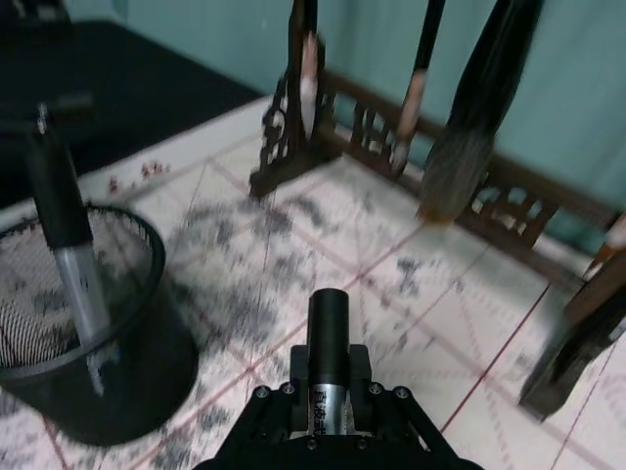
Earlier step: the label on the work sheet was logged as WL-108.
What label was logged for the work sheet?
WL-108
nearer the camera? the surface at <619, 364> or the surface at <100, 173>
The surface at <619, 364>
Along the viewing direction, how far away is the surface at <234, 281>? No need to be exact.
0.28 m
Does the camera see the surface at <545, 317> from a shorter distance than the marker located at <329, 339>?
No
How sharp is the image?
The image is rather soft and blurry, especially toward the background.
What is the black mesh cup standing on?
It is standing on a white sheet with reddish lines and dark ink-like smudges.
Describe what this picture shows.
A black gripper holds a black and silver pen-like object over a stained white sheet with red lines, with a black mesh cup on the left and brushes hanging from a carved dark wooden rack at the back.
